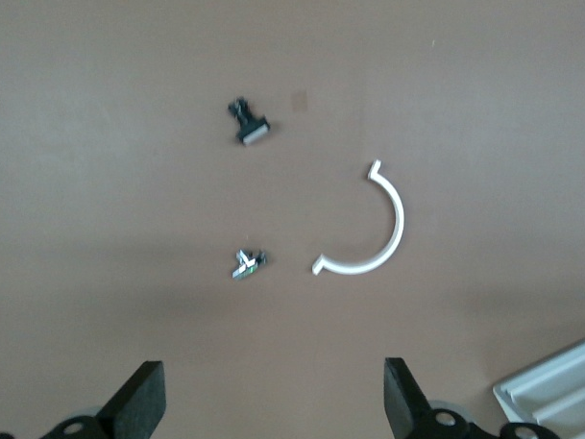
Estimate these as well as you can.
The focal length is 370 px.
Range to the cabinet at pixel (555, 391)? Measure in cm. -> Depth: 57.0 cm.
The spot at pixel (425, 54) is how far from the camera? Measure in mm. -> Roughly 551 mm.
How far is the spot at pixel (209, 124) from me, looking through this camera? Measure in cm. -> About 57.1 cm.
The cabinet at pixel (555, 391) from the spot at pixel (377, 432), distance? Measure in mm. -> ~292 mm
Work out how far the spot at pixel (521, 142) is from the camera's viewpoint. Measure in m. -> Its depth is about 0.561 m.
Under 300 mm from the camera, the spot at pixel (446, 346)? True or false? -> false
